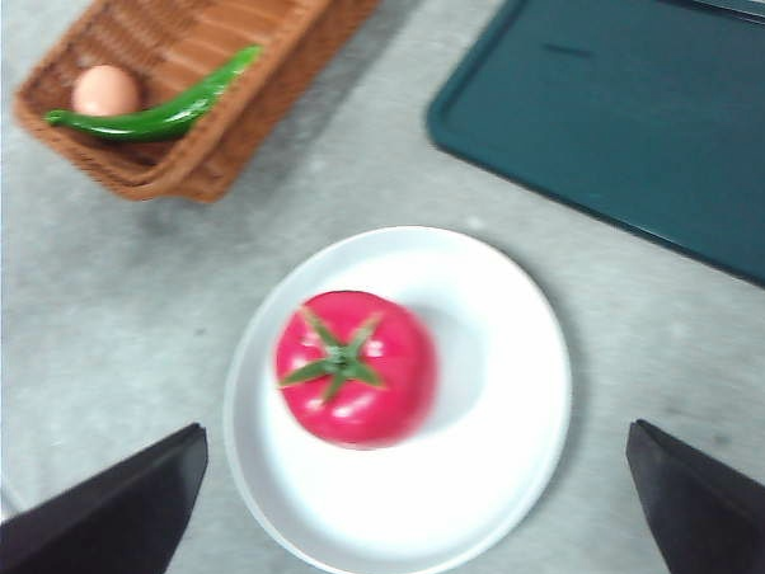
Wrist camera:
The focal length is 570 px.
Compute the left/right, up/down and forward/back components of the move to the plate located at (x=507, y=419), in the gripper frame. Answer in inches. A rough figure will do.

right: 2 inches / down: 3 inches / forward: 6 inches

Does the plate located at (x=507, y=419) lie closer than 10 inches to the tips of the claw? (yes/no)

yes

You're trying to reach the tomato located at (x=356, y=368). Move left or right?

left

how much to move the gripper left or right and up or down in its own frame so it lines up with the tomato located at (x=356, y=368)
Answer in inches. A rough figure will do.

left: 1 inch, down: 2 inches

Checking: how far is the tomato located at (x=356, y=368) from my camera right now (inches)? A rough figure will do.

10 inches

